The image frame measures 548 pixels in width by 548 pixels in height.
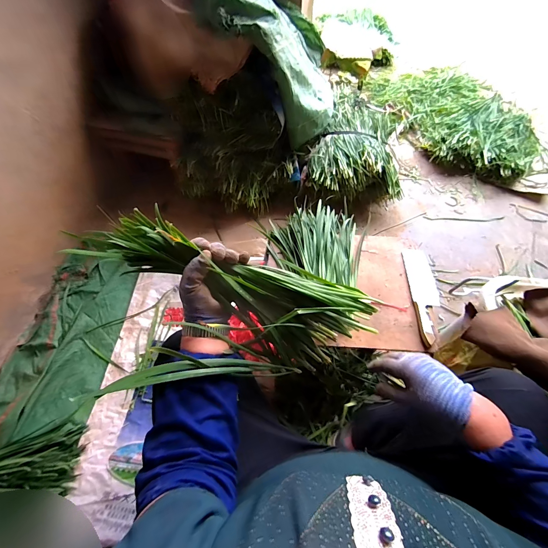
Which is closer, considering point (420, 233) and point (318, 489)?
point (318, 489)

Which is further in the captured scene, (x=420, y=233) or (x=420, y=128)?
(x=420, y=128)

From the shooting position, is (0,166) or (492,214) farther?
(492,214)

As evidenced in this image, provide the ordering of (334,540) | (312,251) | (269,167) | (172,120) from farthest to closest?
(269,167)
(172,120)
(312,251)
(334,540)

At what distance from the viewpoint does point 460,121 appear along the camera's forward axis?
1.40 m

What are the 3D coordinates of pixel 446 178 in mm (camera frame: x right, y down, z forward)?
(828, -456, 1346)

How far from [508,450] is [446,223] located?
3.601 feet

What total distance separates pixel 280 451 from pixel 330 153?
103.2 centimetres

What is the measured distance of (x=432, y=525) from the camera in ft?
0.83

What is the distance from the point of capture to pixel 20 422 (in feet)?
2.67

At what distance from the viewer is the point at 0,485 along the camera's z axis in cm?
73.6

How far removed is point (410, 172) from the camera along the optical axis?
4.546 ft

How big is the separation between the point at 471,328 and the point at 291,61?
0.94m

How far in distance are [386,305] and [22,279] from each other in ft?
3.84

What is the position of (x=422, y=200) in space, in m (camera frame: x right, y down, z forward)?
(0.683, -0.339, 1.292)

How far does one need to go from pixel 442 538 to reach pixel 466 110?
5.947 ft

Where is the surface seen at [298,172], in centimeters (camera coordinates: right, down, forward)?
(10.0, -41.4, 114.6)

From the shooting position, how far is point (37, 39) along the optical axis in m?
0.85

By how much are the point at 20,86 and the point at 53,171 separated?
25.1 cm

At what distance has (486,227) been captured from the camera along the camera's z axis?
121.5 centimetres

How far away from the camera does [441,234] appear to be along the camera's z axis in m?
1.21

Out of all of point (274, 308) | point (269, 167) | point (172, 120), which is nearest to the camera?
point (274, 308)

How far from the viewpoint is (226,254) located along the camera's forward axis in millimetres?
403
